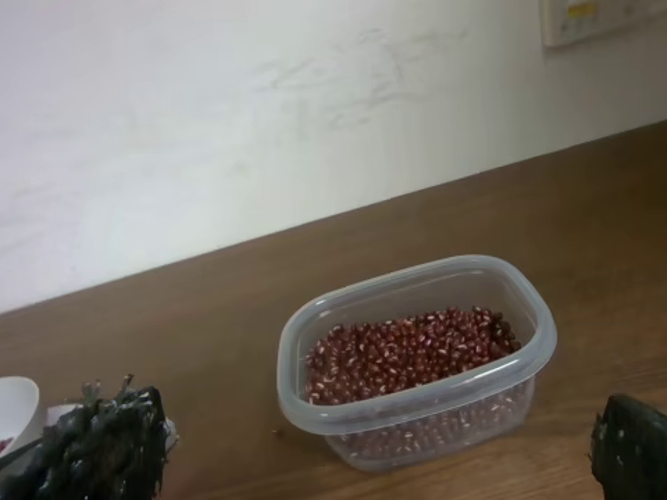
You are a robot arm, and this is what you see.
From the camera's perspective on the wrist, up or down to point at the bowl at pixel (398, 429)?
Go down to aim at the bowl at pixel (398, 429).
